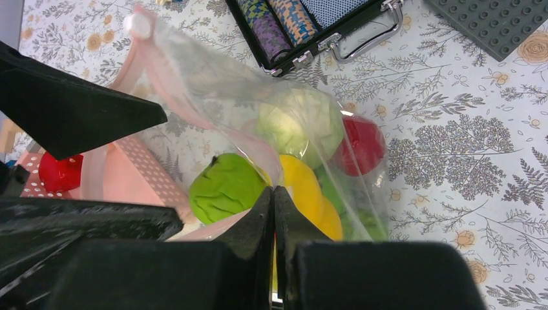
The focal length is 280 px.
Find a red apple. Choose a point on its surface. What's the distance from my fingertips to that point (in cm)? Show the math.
Where the fingertips would meet: pixel (275, 192), depth ~ 14.9 cm
Red apple: pixel (366, 138), depth ~ 35.6 cm
Ahead = object depth - fingertip depth = 35.6 - 14.9 = 20.7 cm
Right of the fingertips ~ 11.5 cm
Down from the fingertips ~ -4.3 cm
Distance = sqrt(ahead**2 + right**2 + down**2) = sqrt(20.7**2 + 11.5**2 + (-4.3)**2) = 24.1 cm
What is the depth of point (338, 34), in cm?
38.3
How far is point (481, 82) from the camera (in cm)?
35.2
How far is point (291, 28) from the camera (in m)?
0.395
